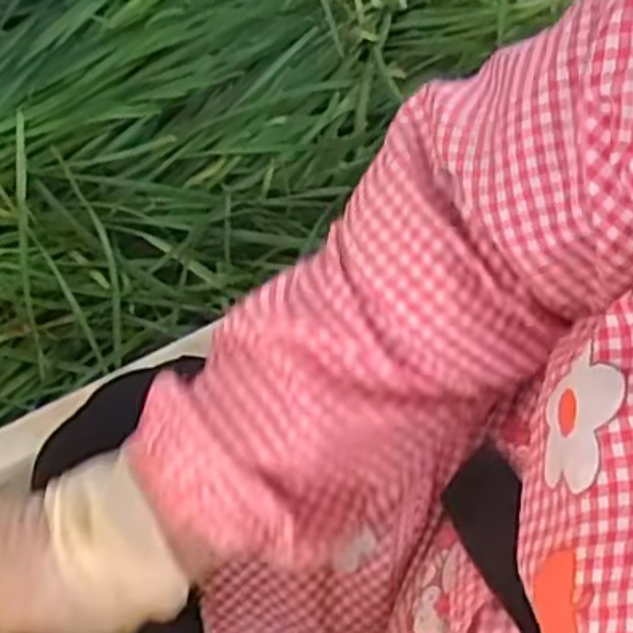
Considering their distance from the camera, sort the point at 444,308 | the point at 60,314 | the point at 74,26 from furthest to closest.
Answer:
the point at 74,26
the point at 60,314
the point at 444,308

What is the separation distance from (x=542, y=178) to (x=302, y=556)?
0.171 m

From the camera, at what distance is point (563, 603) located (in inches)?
9.29

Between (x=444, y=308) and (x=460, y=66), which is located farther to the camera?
(x=460, y=66)

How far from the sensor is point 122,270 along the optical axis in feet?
2.153

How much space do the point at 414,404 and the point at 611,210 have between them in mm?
123

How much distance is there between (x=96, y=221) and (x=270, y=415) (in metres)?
0.371

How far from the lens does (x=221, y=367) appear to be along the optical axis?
0.353 metres

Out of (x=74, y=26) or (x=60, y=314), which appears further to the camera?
(x=74, y=26)

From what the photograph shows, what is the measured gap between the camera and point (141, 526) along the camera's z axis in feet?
1.095

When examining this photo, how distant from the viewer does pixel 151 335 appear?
0.668m

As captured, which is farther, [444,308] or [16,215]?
[16,215]

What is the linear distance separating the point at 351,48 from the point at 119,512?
484 millimetres

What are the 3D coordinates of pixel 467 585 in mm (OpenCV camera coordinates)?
(52, 93, 318)

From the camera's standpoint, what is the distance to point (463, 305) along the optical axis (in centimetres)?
32.8

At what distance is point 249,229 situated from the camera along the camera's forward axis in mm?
668

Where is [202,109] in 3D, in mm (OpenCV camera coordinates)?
(-88, -160, 704)

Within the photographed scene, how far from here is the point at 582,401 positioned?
0.828ft

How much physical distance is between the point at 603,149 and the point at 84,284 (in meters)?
0.478

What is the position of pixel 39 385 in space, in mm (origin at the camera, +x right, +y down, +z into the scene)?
(-203, 50, 669)

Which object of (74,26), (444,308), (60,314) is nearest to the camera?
(444,308)

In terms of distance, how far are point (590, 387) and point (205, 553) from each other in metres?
0.168

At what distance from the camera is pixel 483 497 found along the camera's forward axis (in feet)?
1.101
